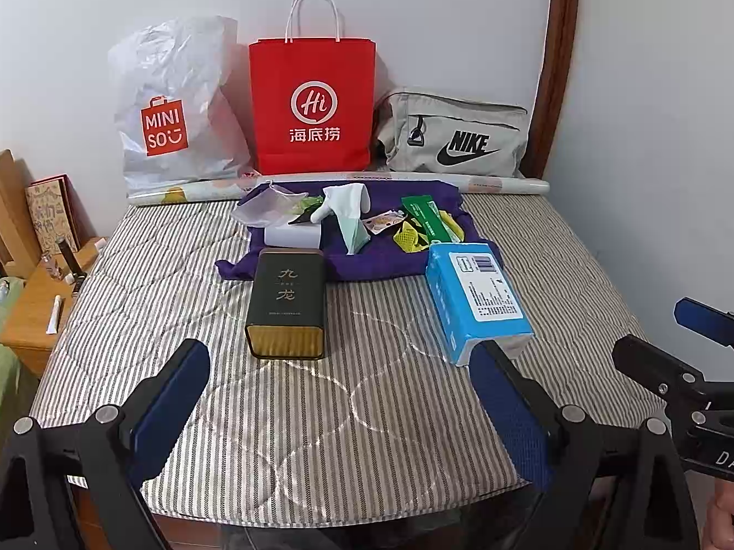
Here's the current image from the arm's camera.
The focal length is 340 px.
> Which half of the picture would contain the paper roll, right or left, after a flip that keeps the left and right edges where they are?
[A] left
[B] right
B
> Consider two claims. First: the paper roll is farther from the lens than the blue tissue pack. Second: the blue tissue pack is farther from the lens than the paper roll. Which one is correct, the second claim or the first claim?
[A] the second claim
[B] the first claim
B
> The white MINISO bag at (175, 108) gets reached by a sideways scan starting at the image centre if the scan goes which way, left or right?
[A] right
[B] left
B
> A lid slides in horizontally and hides the pale green glove only after hiding the blue tissue pack. From which side of the image does it enter: left or right?
[A] right
[B] left
A
> Would the paper roll be right of centre in a horizontally flipped copy of this image?
[A] no
[B] yes
A
> Would the paper roll need a longer hook than the blue tissue pack to pull it in to the camera?
[A] no
[B] yes
B
